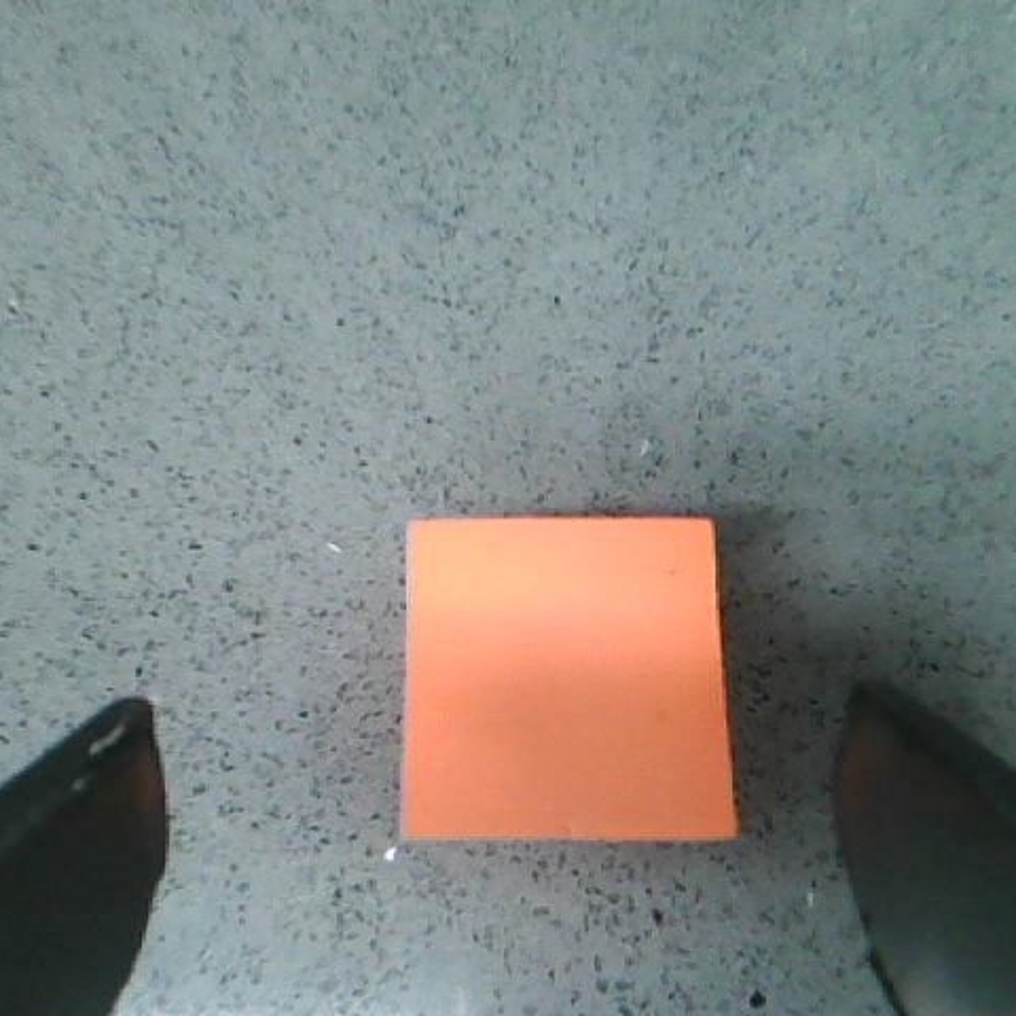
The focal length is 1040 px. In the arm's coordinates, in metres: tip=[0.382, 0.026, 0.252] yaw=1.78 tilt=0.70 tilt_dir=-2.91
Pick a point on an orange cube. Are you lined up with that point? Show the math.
Orange cube: pixel (568, 678)
Going straight down, the gripper lands at: (532, 804)
Gap right in the picture ≈ 0.007 m
Gap up in the picture ≈ 0.023 m
Picture right, in the arm's axes = (cos(yaw), sin(yaw)) = (cos(1.78), sin(1.78)) = (-0.208, 0.978)
Picture up, in the arm's axes = (-sin(yaw), cos(yaw)) = (-0.978, -0.208)
Move = gap right * picture right + gap up * picture up = 0.007 * (-0.208, 0.978) + 0.023 * (-0.978, -0.208) = (-0.024, 0.002) m
Target = tip + move = (0.382, 0.026) + (-0.024, 0.002) = (0.358, 0.028) m
Distance to move = sqrt((-0.024)^2 + 0.002^2) = 0.024 m
Lined up (within 0.02 m)? 0.024 >= 0.02, so no
